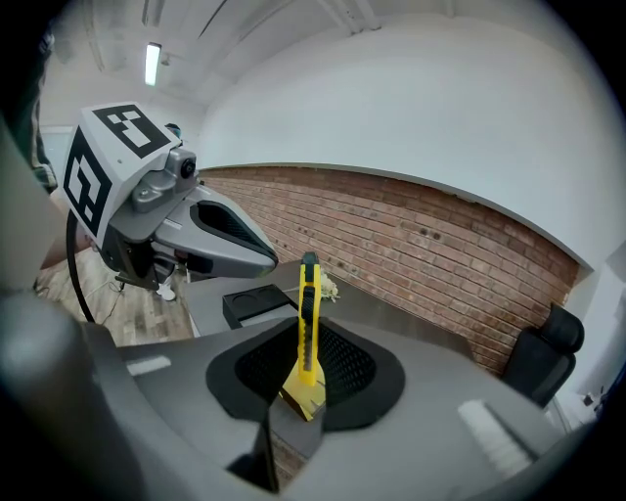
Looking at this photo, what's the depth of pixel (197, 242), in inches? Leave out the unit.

3.6

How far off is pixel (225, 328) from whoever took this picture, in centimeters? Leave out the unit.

38.5

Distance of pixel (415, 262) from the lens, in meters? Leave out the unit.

0.698

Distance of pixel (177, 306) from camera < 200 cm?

Yes

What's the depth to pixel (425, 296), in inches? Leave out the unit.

26.2

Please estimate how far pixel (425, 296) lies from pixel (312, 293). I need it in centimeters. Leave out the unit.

86.2

